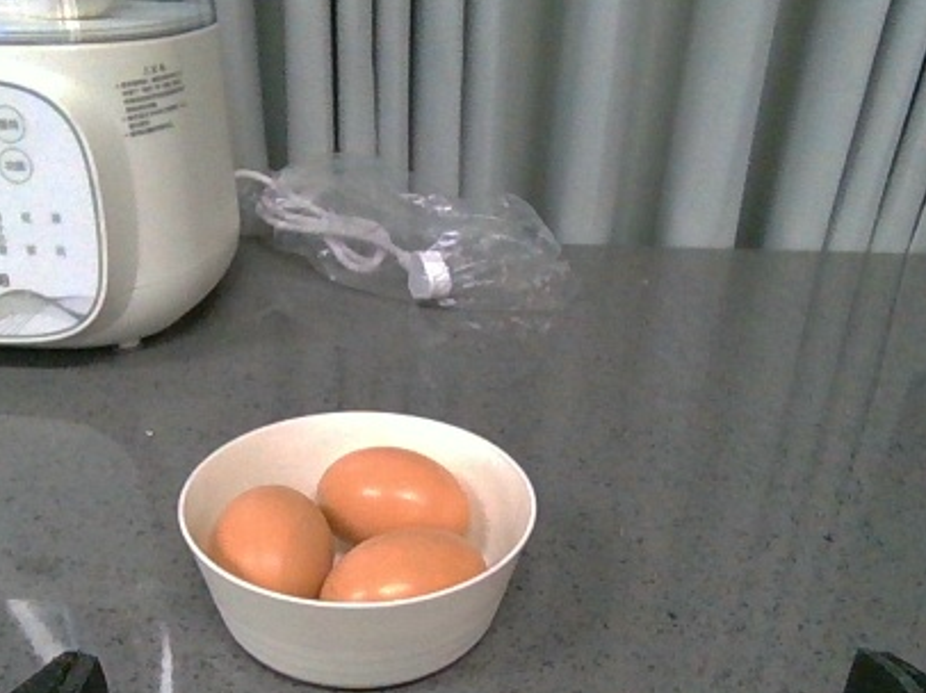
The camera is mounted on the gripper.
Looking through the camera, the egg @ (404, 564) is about 27.7 centimeters away.
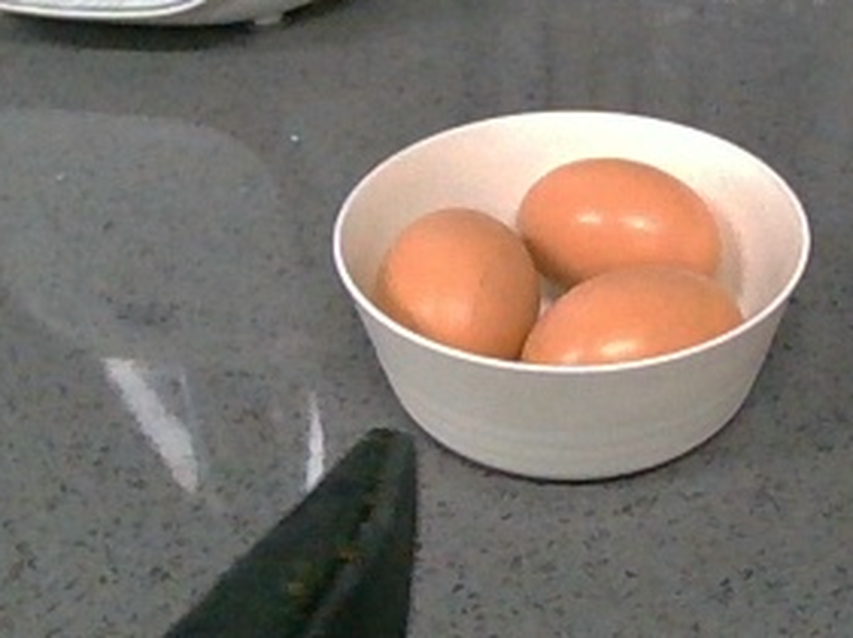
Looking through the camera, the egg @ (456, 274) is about 29.6 centimeters away.
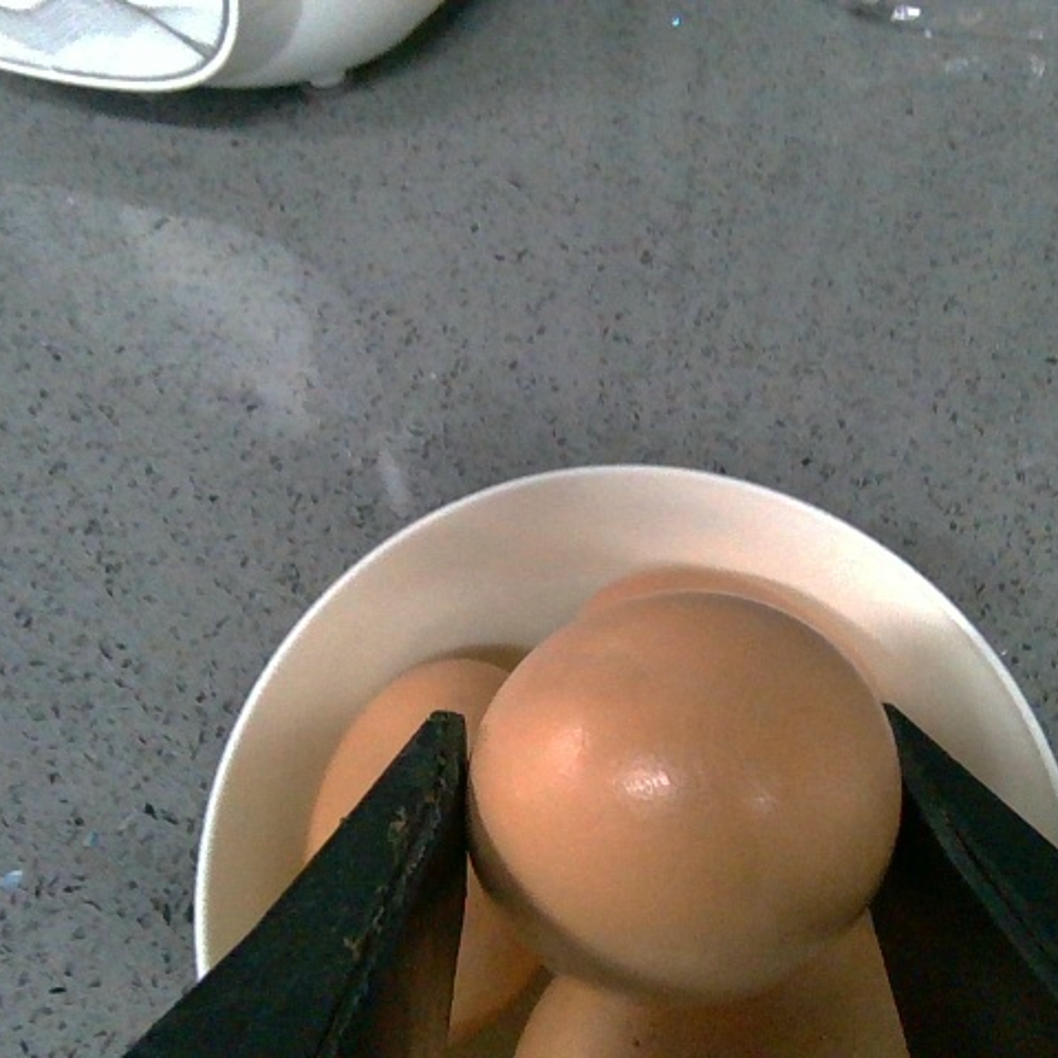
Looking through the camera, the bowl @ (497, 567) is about 14.8 centimeters away.
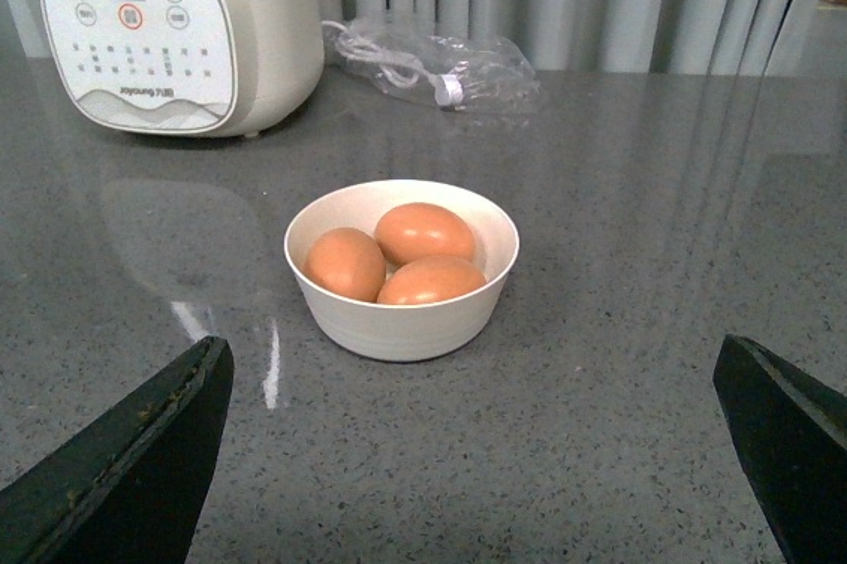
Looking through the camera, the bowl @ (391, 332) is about 26.8 centimeters away.
